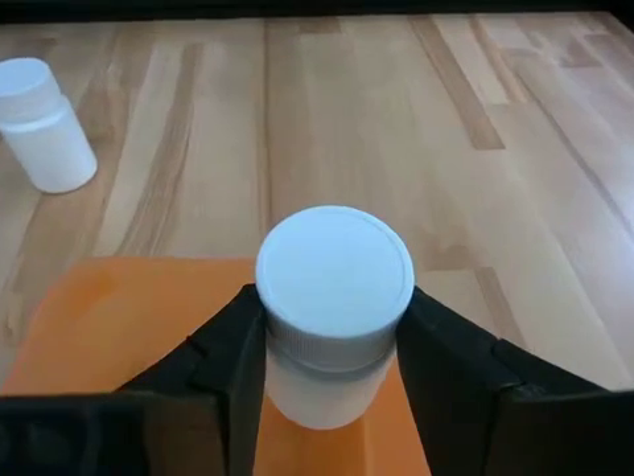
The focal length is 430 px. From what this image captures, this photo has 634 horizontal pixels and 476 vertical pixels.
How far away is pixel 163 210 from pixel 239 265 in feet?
0.216

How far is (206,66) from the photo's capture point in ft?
1.163

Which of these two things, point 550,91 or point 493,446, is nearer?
point 493,446

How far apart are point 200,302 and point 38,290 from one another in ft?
0.286

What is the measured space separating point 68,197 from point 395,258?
0.238 meters

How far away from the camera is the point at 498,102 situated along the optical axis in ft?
1.100

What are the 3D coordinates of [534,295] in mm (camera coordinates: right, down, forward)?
(114, 30, 229)

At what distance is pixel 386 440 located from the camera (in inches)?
7.08

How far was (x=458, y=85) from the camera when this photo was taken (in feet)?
1.146

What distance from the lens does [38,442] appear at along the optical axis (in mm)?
32

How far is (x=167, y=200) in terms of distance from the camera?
0.852ft

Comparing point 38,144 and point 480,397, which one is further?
point 38,144

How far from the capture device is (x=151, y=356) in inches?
7.59

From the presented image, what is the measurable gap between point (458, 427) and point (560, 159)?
27.8 cm

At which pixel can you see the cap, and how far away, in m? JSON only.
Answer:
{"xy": [328, 356], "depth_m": 0.091}

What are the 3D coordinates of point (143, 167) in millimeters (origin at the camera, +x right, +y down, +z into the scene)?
(-114, -46, 276)

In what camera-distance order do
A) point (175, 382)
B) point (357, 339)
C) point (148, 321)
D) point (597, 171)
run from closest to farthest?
1. point (175, 382)
2. point (357, 339)
3. point (148, 321)
4. point (597, 171)

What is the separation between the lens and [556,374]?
66 mm

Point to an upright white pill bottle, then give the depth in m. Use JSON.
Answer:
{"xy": [333, 307], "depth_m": 0.088}
